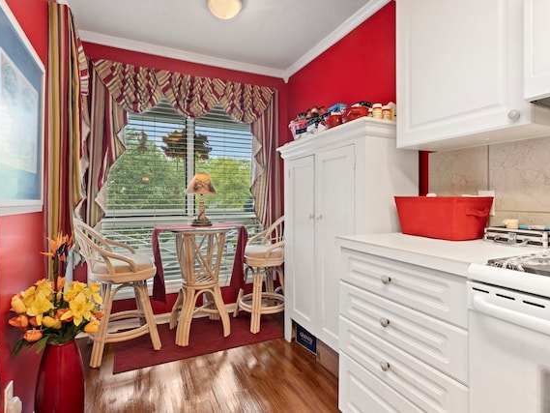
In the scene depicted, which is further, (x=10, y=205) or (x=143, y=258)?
(x=143, y=258)

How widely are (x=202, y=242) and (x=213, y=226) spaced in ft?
1.16

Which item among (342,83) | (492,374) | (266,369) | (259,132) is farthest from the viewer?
(259,132)

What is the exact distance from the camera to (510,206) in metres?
1.50

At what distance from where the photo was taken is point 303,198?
2.37 m

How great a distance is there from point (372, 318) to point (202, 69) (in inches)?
110

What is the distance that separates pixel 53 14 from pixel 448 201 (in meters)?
2.26

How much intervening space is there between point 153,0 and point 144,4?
0.10 meters

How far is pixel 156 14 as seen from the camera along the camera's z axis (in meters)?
2.41

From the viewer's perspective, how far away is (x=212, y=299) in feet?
9.95

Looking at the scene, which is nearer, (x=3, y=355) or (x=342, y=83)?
(x=3, y=355)

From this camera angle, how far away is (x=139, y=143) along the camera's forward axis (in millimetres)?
2937

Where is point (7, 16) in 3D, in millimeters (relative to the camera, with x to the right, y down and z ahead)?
(-931, -658, 1097)

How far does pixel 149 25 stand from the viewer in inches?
101

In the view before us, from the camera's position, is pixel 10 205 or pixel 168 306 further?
pixel 168 306

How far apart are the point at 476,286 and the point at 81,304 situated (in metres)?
1.52

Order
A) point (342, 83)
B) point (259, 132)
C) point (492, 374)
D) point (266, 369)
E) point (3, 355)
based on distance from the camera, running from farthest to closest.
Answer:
point (259, 132) → point (342, 83) → point (266, 369) → point (3, 355) → point (492, 374)

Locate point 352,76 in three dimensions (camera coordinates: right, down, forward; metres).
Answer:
(0.63, -1.06, 2.60)

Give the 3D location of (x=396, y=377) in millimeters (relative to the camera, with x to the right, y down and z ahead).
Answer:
(486, 683, 1272)

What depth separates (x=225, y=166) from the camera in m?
3.27

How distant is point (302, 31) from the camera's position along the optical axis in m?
2.67

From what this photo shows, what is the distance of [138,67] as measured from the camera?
2.85 metres

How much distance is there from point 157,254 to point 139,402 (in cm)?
110
